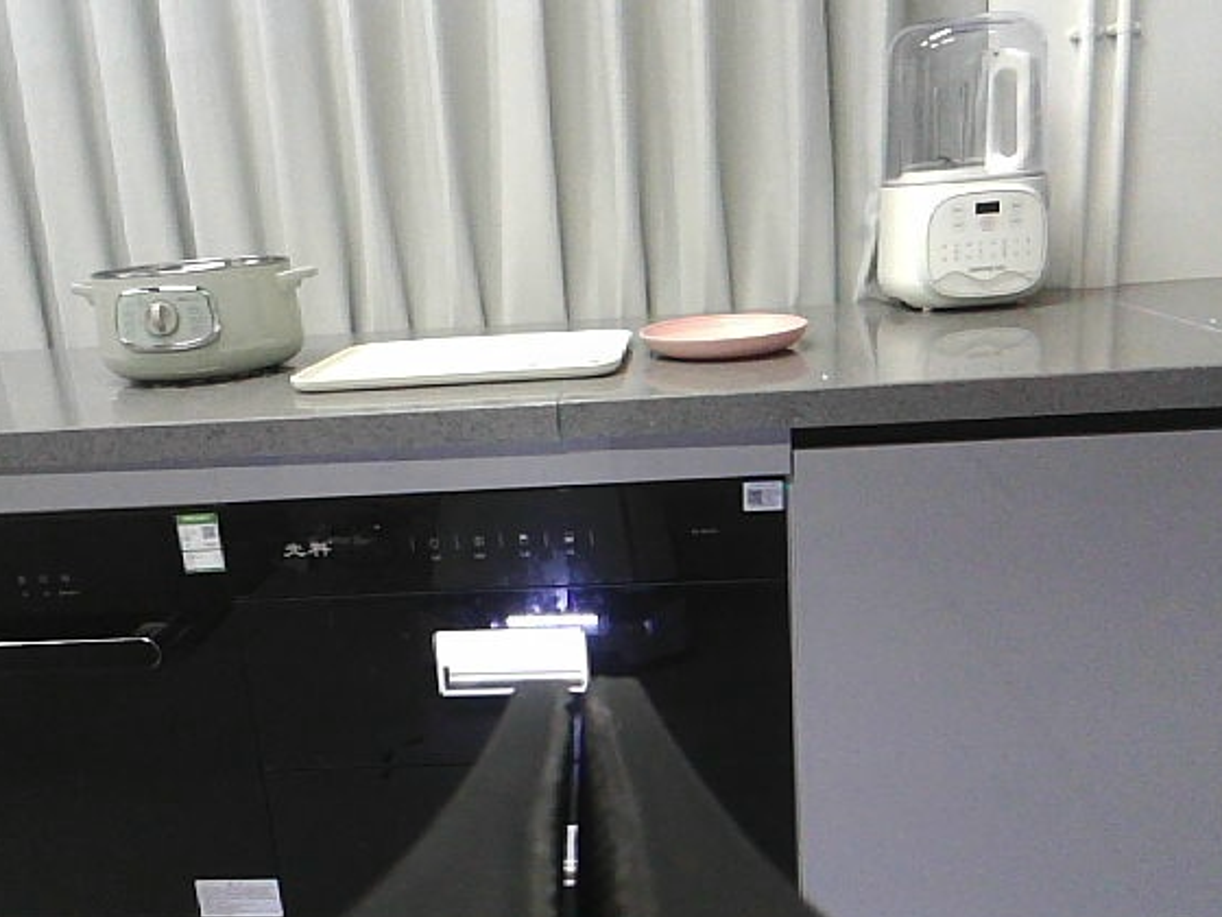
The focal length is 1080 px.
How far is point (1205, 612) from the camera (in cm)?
107.4
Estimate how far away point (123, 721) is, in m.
1.21
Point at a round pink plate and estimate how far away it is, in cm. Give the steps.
Pixel: (723, 337)
Edges: (647, 340), (802, 332)
Size in pixels = √((802 − 647)² + (340 − 332)²) = 155 px
Physical size ≈ 18.4 cm
Depth = focal length × physical size ÷ size in pixels = 1080 × 18.4 ÷ 155 = 128.2 cm
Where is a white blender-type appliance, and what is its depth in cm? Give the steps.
Pixel: (961, 241)
Edges: (887, 160), (1039, 160)
Size in pixels = 1039 − 887 = 152 px
Physical size ≈ 20.3 cm
Depth = focal length × physical size ÷ size in pixels = 1080 × 20.3 ÷ 152 = 144.2 cm
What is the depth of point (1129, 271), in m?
1.59
